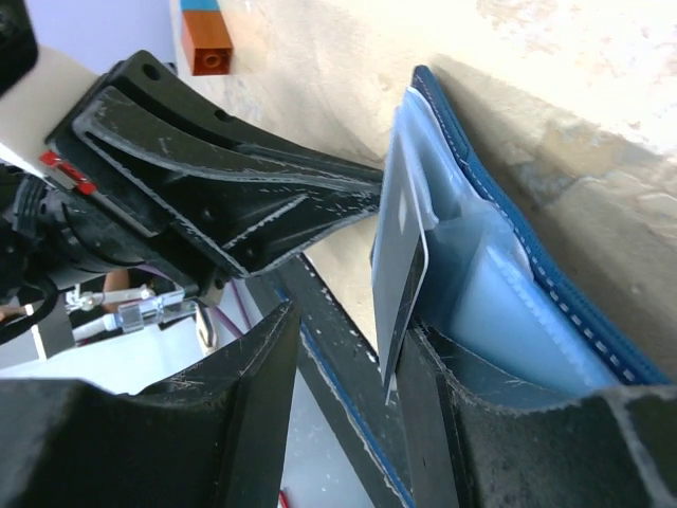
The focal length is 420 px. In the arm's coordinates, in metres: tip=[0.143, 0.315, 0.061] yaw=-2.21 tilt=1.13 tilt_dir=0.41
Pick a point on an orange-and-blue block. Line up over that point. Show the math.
Orange-and-blue block: pixel (204, 38)
Spot straight below the gripper: (447, 281)
Error right in the image ≈ -0.263 m
Error up in the image ≈ 0.107 m
Image right, in the arm's axes = (cos(yaw), sin(yaw)) = (cos(-2.21), sin(-2.21)) = (-0.597, -0.803)
Image up, in the arm's axes = (-sin(yaw), cos(yaw)) = (0.803, -0.597)
Move = error right × image right + error up × image up = -0.263 × (-0.597, -0.803) + 0.107 × (0.803, -0.597) = (0.243, 0.147) m
Goal = tip + move = (0.143, 0.315) + (0.243, 0.147) = (0.386, 0.462) m
Distance to move = √(0.243² + 0.147²) = 0.284 m
Already lined up (within 0.02 m)? 0.284 ≥ 0.02, so no
